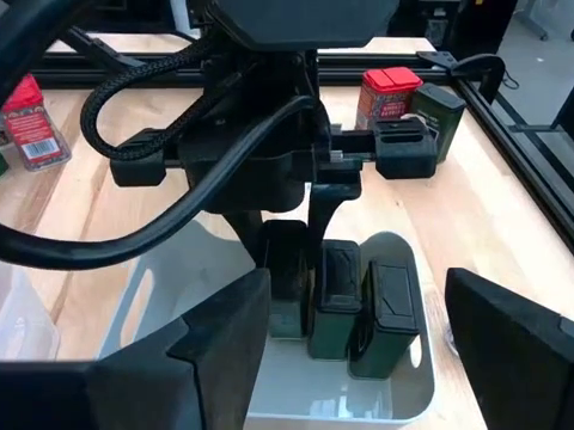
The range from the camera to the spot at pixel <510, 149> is 474 mm.
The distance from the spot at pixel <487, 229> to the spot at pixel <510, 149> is 143 mm.
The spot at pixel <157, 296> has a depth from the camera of 334 mm.
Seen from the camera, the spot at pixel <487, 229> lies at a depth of 400 mm.
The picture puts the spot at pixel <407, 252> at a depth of 270 mm.
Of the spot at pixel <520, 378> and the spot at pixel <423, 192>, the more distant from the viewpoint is the spot at pixel <423, 192>.
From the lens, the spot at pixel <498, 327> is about 75 mm away.
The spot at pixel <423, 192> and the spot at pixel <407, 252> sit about 192 mm from each other.
